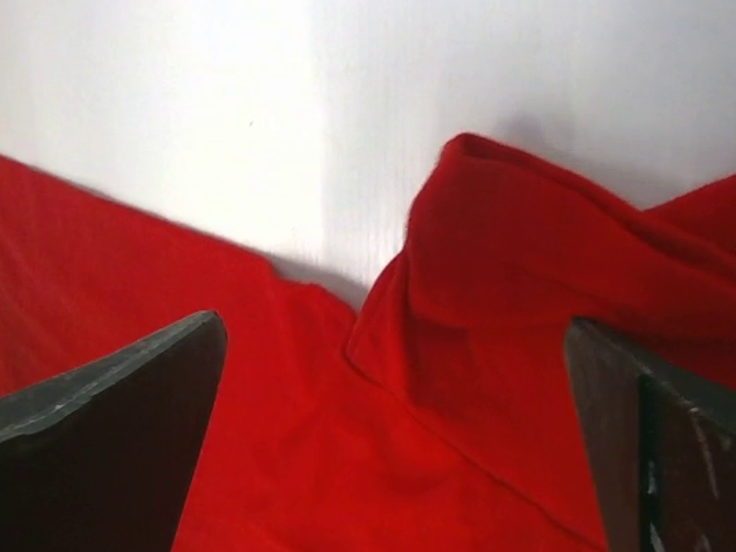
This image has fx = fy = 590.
Comparing how far the spot at (515, 243) and the spot at (696, 212) are from the camera, the farther is the spot at (515, 243).
Along the camera's viewing axis, the spot at (510, 345) is 6.4 inches out.
From the camera, the spot at (327, 240) is more distant than the spot at (589, 186) by 2.6 inches.
